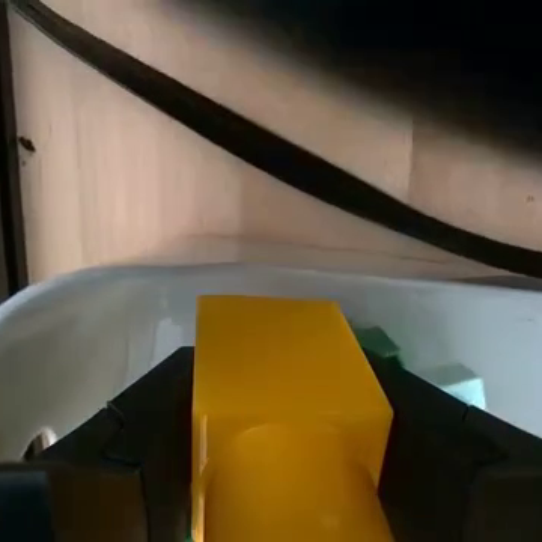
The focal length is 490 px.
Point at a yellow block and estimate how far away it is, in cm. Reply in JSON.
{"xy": [291, 407], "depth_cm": 7.1}
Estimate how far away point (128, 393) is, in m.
0.080
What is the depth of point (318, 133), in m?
0.131
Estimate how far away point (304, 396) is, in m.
0.073
